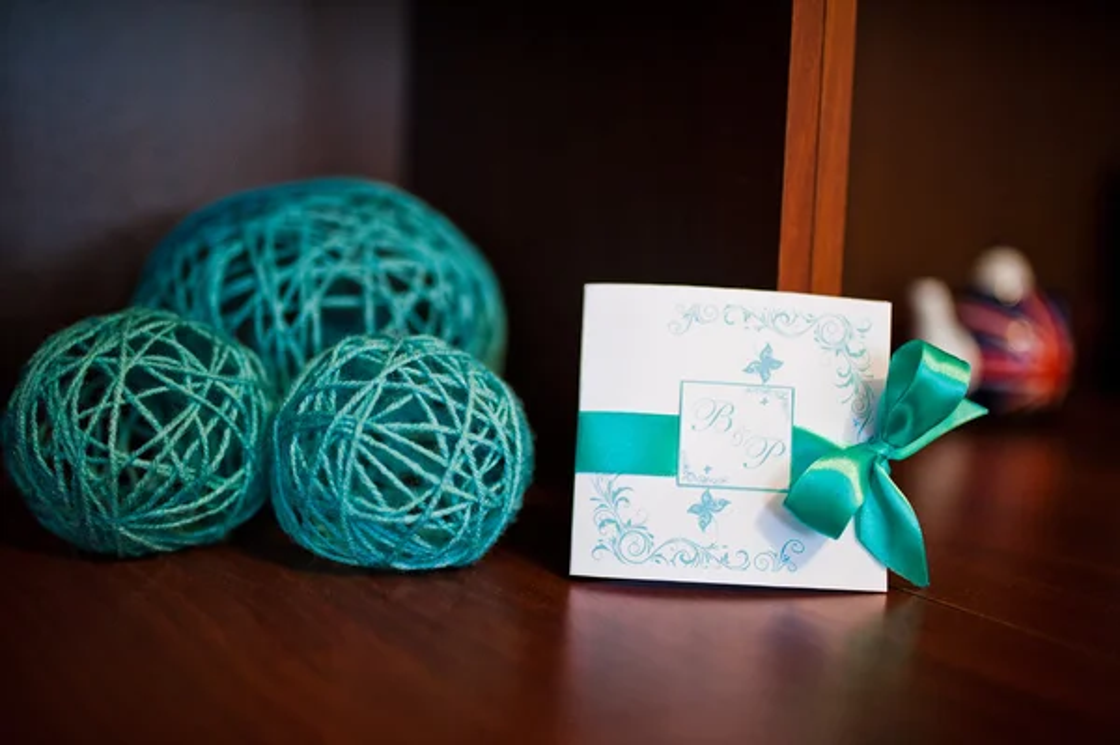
Q1. Can you estimate how long the teal ribbon seen at (822, 458) is, in m? Number only.
A1. 0.166

Q2. Teleop here, how wide is the white card seen at (717, 434) so I can set the jaws, in m? Number only.
A2. 0.133

Q3. Is the monogram square seen at (736, 435)'s width bigger than 0.03 m?
A3. yes

